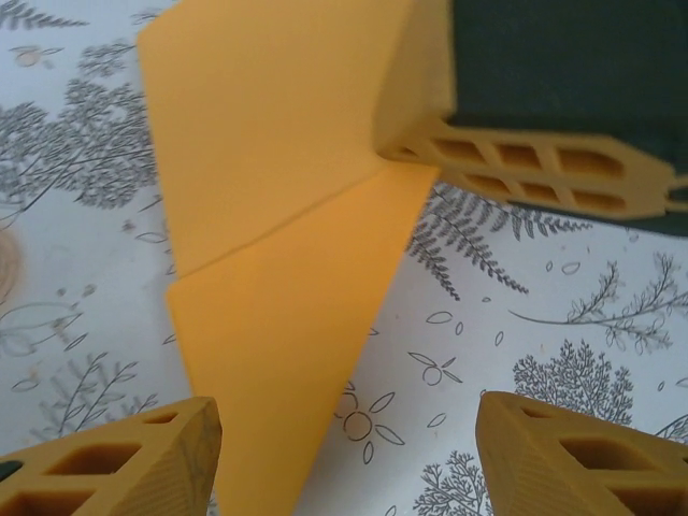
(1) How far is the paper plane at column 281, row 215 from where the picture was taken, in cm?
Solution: 12.0
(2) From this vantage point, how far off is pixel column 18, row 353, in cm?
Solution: 13.8
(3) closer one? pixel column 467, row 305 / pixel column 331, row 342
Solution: pixel column 331, row 342
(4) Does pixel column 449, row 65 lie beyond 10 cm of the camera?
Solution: No.
